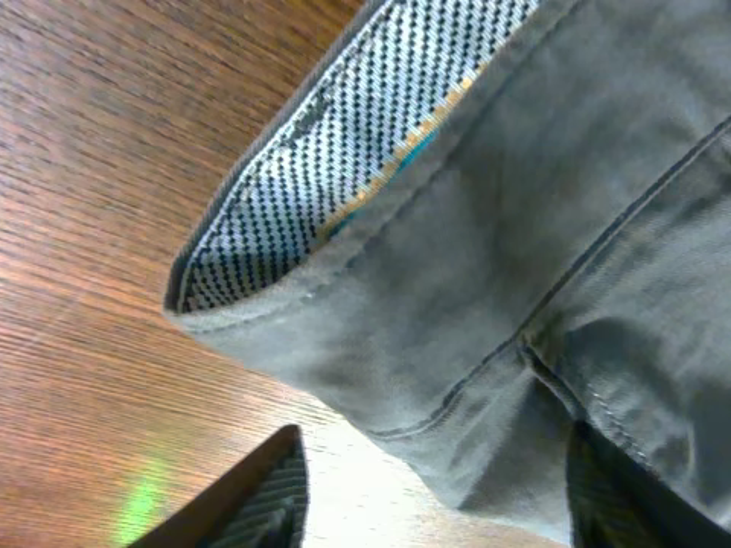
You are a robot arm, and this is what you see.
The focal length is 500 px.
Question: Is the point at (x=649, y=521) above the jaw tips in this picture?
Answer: no

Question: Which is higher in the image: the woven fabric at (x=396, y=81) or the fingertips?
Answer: the woven fabric at (x=396, y=81)

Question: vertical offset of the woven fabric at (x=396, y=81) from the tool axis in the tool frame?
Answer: up by 6.5 cm

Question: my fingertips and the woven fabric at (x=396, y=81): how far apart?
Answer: about 6.7 cm

